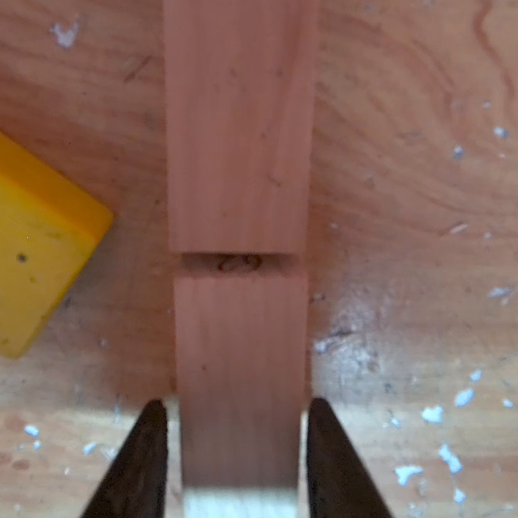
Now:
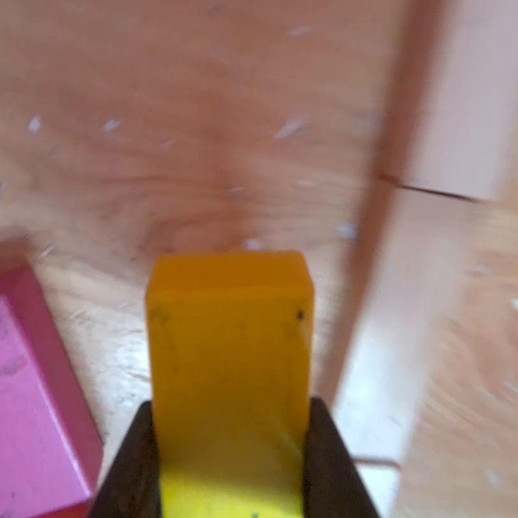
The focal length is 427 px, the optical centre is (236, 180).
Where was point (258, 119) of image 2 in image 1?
out of view
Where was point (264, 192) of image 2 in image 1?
out of view
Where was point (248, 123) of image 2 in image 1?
out of view
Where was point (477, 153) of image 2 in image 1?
out of view
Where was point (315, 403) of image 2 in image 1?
on the gripper
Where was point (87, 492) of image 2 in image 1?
out of view
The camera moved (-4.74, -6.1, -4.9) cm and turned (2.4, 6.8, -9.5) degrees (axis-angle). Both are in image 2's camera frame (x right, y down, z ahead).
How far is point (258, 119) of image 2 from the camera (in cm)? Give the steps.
In image 1: out of view, so can't triangulate
Estimated depth: about 11.3 cm
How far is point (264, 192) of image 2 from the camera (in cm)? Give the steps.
In image 1: out of view, so can't triangulate
Estimated depth: about 11.7 cm
